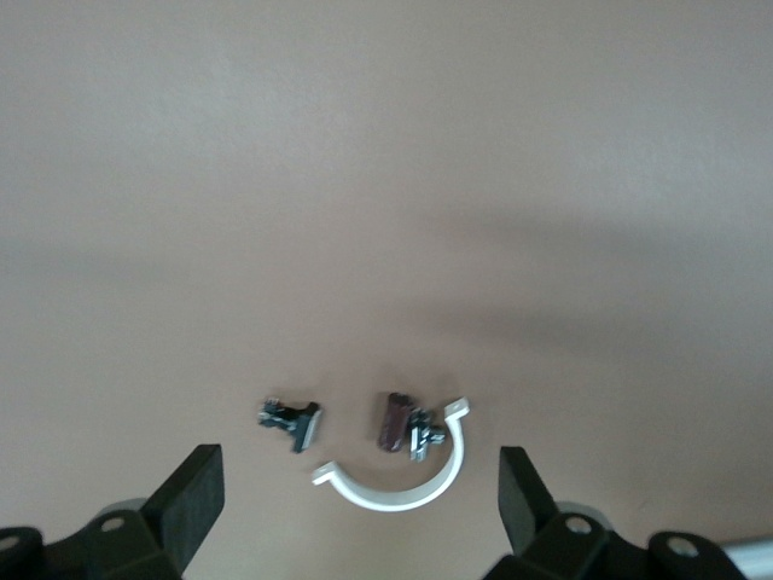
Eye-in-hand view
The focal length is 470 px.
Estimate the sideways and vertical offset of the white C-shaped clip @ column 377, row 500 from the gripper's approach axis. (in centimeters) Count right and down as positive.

[-0.6, 21.6]

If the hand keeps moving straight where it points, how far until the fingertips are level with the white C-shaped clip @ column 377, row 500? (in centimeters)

37.3

